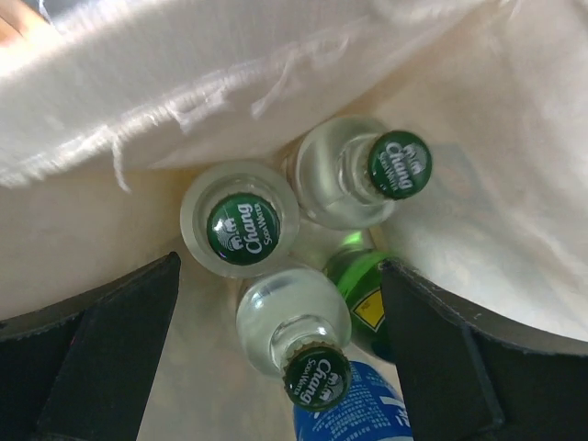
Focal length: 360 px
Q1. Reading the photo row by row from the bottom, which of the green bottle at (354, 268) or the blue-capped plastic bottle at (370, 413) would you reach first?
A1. the blue-capped plastic bottle

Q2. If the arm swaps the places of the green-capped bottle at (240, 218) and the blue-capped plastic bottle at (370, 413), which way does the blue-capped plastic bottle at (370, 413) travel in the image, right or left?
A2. left

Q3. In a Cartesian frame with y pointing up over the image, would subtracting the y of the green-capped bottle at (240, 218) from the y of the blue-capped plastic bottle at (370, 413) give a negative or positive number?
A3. negative

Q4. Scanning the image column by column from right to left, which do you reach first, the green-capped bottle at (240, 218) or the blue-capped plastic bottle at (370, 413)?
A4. the blue-capped plastic bottle

